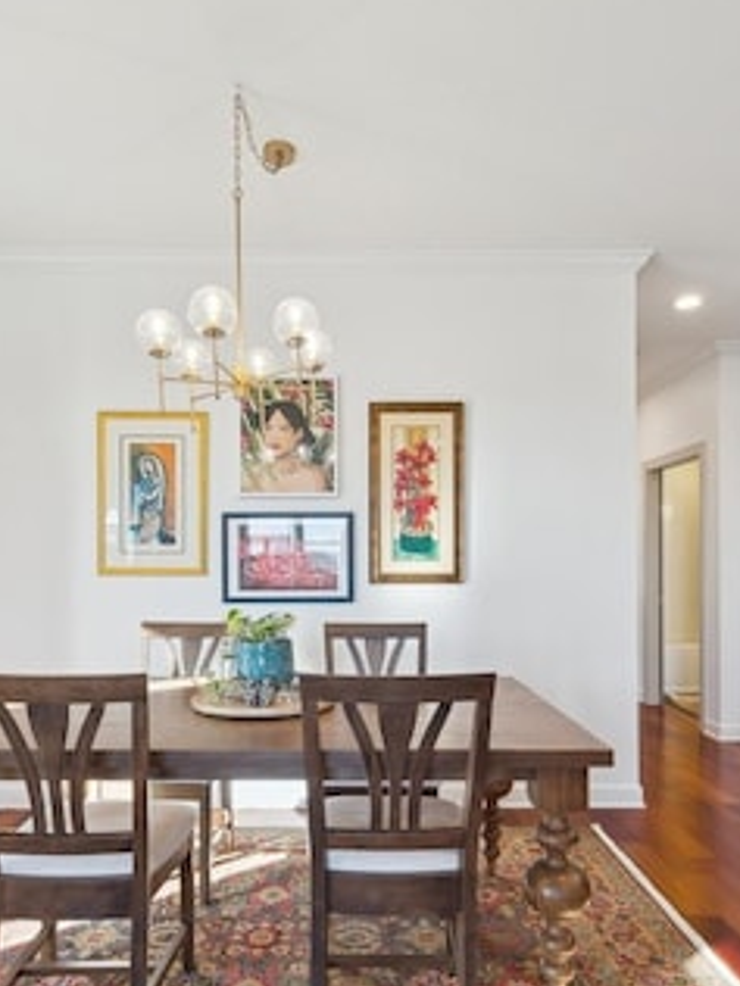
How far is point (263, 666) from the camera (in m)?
2.211
